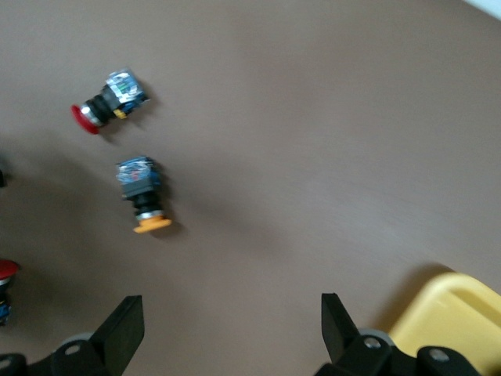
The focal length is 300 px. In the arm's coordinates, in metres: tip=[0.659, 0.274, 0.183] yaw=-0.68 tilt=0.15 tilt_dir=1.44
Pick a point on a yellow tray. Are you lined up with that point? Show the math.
Yellow tray: pixel (455, 313)
Going straight down, the gripper lands at: (254, 244)
Offset right in the image ≈ 0.220 m
Offset up in the image ≈ -0.078 m
Image right, in the arm's axes = (cos(yaw), sin(yaw)) = (cos(-0.68), sin(-0.68)) = (0.778, -0.629)
Image up, in the arm's axes = (-sin(yaw), cos(yaw)) = (0.629, 0.778)
Move = offset right × image right + offset up × image up = 0.220 × (0.778, -0.629) + (-0.078) × (0.629, 0.778) = (0.122, -0.199) m
New position = tip + move = (0.659, 0.274) + (0.122, -0.199) = (0.781, 0.075) m
Distance to move = √(0.122² + (-0.199)²) = 0.233 m
Lined up (within 0.02 m)? 0.233 ≥ 0.02, so no
